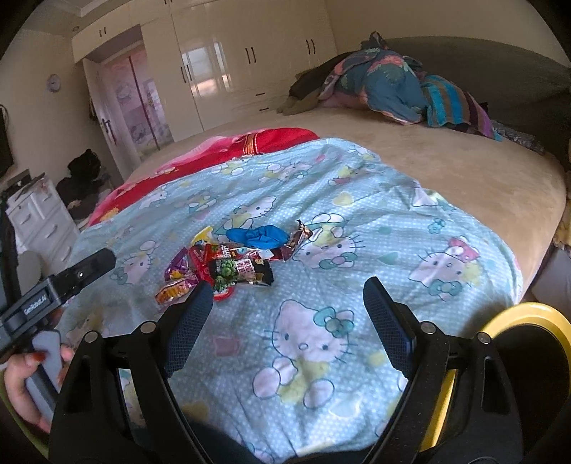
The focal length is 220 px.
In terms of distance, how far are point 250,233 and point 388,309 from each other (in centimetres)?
24.3

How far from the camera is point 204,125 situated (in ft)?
7.827

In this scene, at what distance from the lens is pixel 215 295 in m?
0.265

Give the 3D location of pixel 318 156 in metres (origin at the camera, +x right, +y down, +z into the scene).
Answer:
(0.086, -0.197, 0.553)

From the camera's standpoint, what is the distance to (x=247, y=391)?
6.68 inches

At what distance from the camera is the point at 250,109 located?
2.451 meters

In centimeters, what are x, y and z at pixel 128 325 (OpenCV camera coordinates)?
(-23.0, 13.8, 24.1)

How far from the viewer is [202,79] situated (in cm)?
203.5

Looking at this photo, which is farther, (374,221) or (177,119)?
(177,119)

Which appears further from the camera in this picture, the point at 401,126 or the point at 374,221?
the point at 401,126

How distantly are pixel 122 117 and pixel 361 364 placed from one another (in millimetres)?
4027

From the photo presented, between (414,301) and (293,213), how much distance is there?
0.243 m

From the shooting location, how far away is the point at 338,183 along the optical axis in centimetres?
41.4

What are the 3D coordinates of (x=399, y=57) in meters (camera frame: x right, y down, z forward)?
(0.569, -0.864, 0.722)

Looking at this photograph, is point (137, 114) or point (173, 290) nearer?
point (173, 290)

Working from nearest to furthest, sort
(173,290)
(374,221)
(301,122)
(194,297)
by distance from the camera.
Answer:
(194,297)
(173,290)
(374,221)
(301,122)

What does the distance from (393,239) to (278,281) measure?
0.563 feet

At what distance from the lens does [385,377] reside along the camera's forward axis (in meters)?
0.156

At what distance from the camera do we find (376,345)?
18.4 cm

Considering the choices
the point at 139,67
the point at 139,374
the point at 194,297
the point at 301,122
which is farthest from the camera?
the point at 139,67

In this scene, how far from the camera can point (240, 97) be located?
2329mm

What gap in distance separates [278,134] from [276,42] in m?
2.420

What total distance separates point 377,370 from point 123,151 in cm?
335.9
